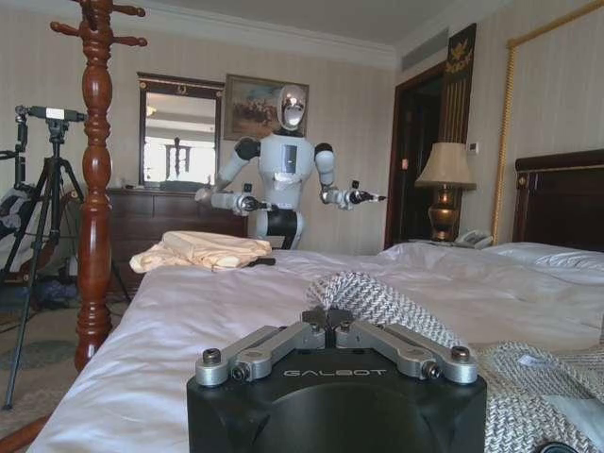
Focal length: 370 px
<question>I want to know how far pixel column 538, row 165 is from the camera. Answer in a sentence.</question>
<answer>Seen from the camera, pixel column 538, row 165 lies at a depth of 2.17 metres.</answer>
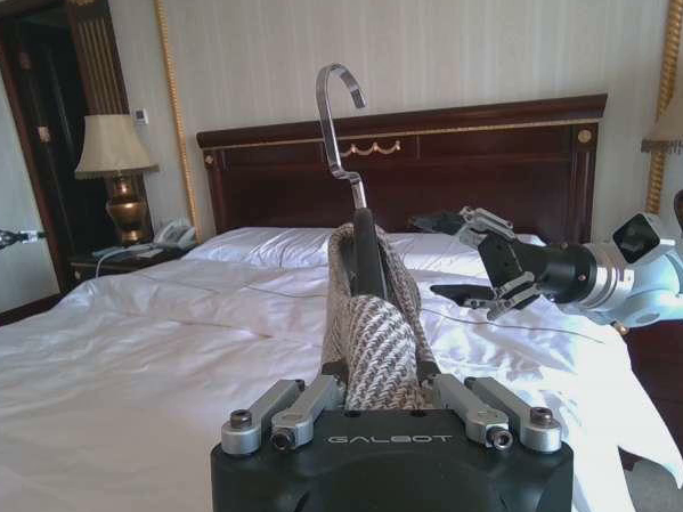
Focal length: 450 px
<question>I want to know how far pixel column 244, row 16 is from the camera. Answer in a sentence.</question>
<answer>Seen from the camera, pixel column 244, row 16 lies at a depth of 2.23 metres.</answer>
